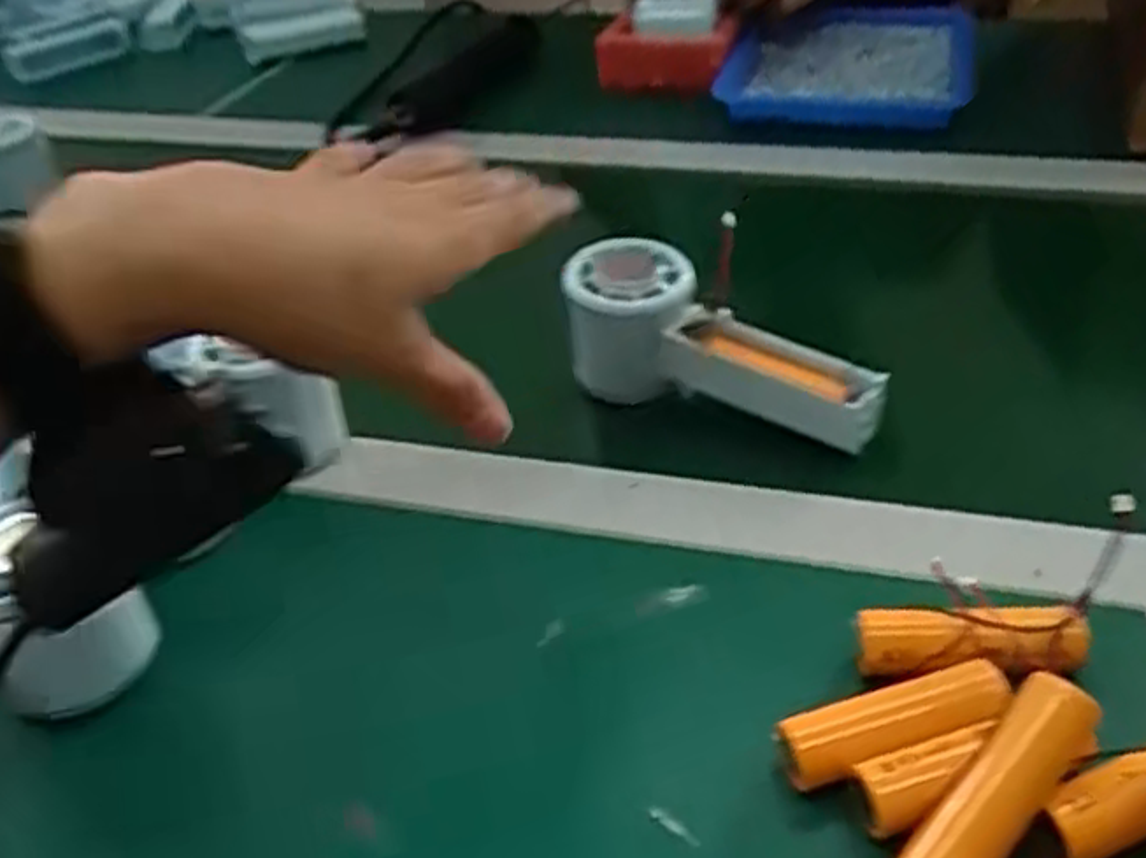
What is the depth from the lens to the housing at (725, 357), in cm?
49.5
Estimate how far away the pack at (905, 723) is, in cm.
33.7
